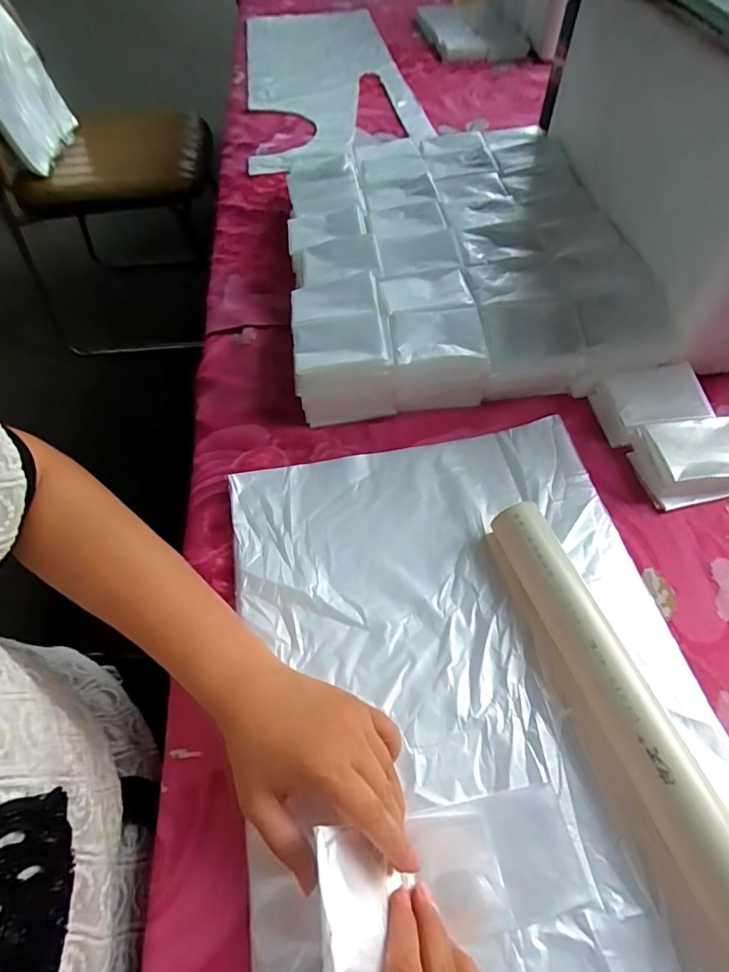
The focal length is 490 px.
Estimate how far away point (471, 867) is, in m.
0.257
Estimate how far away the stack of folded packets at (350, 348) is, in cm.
50.3
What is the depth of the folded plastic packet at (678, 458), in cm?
43.9
